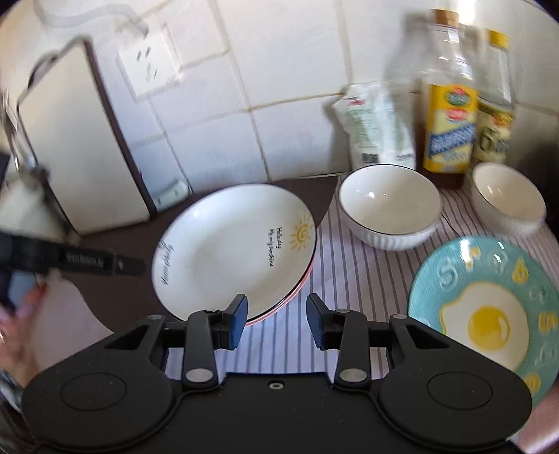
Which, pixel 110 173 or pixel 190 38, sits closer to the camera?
pixel 190 38

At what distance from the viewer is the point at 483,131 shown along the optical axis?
0.25m

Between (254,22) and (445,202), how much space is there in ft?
1.17

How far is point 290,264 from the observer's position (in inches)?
10.82

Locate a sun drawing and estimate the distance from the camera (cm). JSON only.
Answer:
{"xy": [301, 234], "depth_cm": 29.1}

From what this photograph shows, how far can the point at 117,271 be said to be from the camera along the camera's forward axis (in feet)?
0.58

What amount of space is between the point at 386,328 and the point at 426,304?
0.548 feet

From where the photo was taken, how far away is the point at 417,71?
0.26 meters

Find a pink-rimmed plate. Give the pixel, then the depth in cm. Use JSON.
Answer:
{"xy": [284, 301], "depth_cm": 22.7}

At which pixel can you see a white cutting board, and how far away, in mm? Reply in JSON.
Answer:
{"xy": [77, 147], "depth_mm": 344}

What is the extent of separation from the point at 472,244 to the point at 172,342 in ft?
0.97

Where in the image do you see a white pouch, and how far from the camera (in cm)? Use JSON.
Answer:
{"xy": [377, 126], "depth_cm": 30.9}

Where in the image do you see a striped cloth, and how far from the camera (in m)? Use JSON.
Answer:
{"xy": [349, 265], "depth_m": 0.286}

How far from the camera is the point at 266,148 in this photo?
1.302 feet

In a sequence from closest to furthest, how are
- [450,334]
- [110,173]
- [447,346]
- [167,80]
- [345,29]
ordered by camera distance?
[447,346]
[450,334]
[345,29]
[167,80]
[110,173]

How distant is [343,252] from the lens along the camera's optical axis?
0.30m

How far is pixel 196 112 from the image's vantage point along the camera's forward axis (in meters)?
0.35

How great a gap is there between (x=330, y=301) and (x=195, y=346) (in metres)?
0.21

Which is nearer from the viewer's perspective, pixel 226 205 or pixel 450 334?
pixel 450 334

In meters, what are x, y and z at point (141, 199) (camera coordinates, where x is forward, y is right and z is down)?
(0.410, -0.238, -0.071)

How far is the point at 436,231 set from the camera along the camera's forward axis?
28.4 cm

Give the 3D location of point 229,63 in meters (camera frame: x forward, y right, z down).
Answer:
(0.291, -0.064, -0.243)
